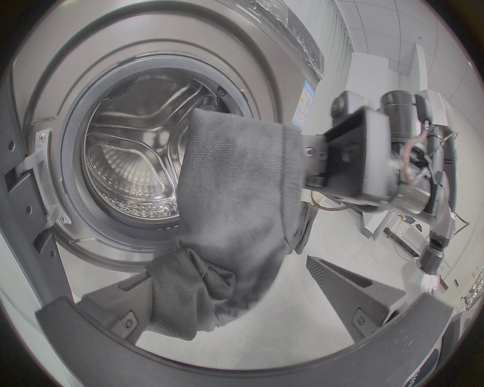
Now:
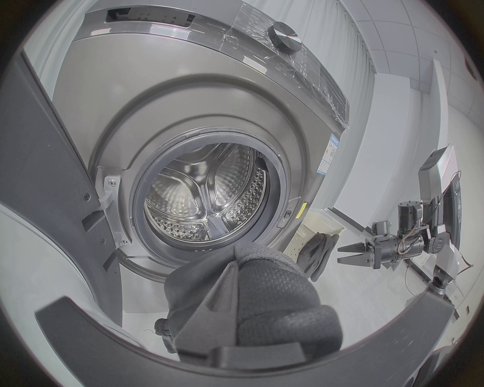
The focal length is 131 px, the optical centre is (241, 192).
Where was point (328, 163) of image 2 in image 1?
[304, 115]
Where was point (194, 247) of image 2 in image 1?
[157, 224]
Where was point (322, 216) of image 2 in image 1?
hidden
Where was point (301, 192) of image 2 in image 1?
hidden
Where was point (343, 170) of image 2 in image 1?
hidden
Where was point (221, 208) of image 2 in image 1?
hidden
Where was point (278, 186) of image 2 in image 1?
hidden
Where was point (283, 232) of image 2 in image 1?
hidden
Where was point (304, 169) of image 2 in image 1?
[277, 116]
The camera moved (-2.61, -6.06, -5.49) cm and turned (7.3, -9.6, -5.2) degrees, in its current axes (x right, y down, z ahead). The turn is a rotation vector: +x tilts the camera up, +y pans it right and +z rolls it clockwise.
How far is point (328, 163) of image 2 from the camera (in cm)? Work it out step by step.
In image 1: (304, 115)
Lens distortion: too large to triangulate
Depth ≈ 33.0 cm
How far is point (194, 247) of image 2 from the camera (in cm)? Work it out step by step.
In image 1: (157, 224)
Lens distortion: too large to triangulate
Depth ≈ 33.9 cm
